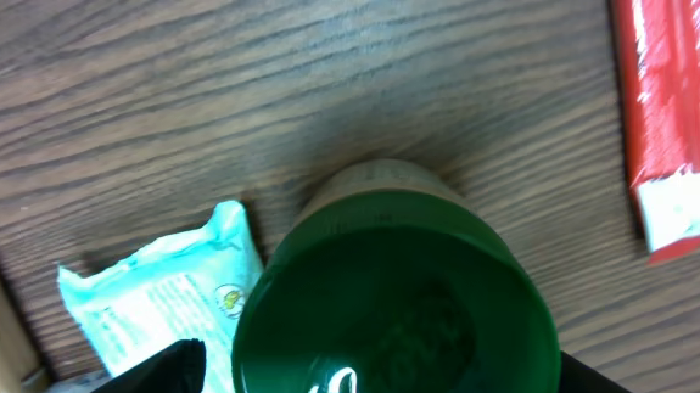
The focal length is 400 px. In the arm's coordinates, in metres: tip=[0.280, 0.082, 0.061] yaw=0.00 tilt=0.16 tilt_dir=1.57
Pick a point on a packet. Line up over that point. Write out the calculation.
Packet: pixel (678, 144)
Going straight down, the gripper lands at: (366, 362)
Offset right in the image ≈ 0.109 m
Offset up in the image ≈ 0.047 m
Image right, in the arm's axes = (cos(yaw), sin(yaw)) = (cos(0.00), sin(0.00)) = (1.000, 0.000)
Image up, in the arm's axes = (-sin(yaw), cos(yaw)) = (0.000, 1.000)
Move = offset right × image right + offset up × image up = 0.109 × (1.000, 0.000) + 0.047 × (0.000, 1.000) = (0.109, 0.047) m
New position = tip + move = (0.280, 0.082) + (0.109, 0.047) = (0.389, 0.129) m
Distance to move = √(0.109² + 0.047²) = 0.119 m
Lined up before the move (within 0.02 m)? 0.119 ≥ 0.02, so no
